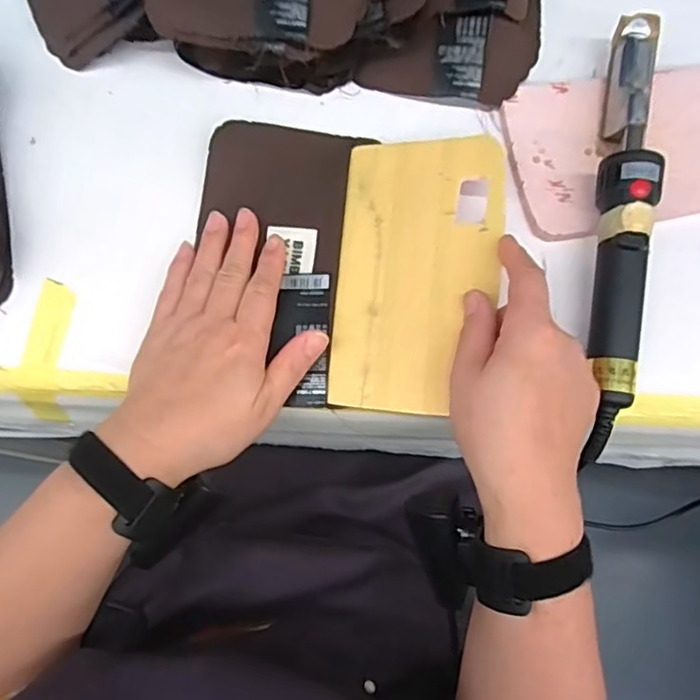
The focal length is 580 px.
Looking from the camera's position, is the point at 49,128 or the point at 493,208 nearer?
the point at 493,208

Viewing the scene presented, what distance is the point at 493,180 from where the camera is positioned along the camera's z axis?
0.39m

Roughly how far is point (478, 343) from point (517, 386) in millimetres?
45

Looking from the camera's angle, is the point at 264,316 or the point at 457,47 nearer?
the point at 264,316

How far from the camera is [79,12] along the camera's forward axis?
1.398ft

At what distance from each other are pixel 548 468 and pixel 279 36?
1.033ft

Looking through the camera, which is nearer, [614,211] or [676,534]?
[614,211]

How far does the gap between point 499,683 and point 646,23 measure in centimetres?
44.3

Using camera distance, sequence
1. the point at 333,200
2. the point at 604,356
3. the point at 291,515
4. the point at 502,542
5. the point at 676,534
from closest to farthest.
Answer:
the point at 502,542 → the point at 604,356 → the point at 333,200 → the point at 291,515 → the point at 676,534

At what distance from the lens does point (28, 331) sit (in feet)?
1.27

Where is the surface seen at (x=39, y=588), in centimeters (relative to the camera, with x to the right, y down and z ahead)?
(-16.6, 12.8, 29.3)

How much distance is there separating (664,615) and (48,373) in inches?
57.79

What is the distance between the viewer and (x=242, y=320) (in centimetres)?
36.0

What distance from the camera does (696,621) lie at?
1278 mm

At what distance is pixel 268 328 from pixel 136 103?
206 millimetres

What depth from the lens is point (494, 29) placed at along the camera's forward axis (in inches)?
17.04

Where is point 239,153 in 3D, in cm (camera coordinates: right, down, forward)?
(-7.8, -13.4, 42.2)

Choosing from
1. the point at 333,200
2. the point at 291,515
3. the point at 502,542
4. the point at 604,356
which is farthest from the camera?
the point at 291,515

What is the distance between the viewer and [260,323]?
362 mm

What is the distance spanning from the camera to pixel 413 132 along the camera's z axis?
43.4 cm

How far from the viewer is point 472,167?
0.40 meters

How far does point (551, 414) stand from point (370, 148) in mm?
231

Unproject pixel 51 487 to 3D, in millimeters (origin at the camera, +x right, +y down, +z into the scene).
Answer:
(-168, 79, 316)
